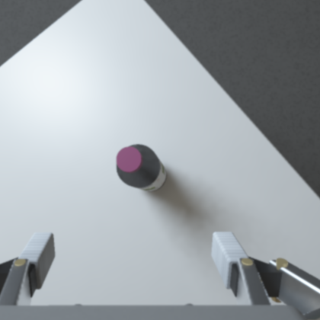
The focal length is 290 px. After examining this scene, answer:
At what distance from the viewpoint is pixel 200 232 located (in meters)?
0.505

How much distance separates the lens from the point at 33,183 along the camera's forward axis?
0.548 meters

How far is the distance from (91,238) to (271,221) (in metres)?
0.305

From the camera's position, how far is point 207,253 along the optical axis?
0.499 meters

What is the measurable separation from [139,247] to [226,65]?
103.9cm

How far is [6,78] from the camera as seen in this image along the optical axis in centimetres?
58.8

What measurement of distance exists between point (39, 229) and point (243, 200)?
36.9cm

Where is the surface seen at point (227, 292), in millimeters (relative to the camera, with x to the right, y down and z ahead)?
(107, 213, 487)

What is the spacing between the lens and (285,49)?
1304mm

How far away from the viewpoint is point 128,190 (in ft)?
1.732

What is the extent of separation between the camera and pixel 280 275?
0.427 ft

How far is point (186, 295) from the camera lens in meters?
0.492

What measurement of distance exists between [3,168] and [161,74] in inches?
14.21

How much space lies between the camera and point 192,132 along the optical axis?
53.2 centimetres

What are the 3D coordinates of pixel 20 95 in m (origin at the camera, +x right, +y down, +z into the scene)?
(-0.286, -0.132, 0.579)

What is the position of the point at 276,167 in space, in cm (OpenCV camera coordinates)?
(19.2, 1.2, 50.9)
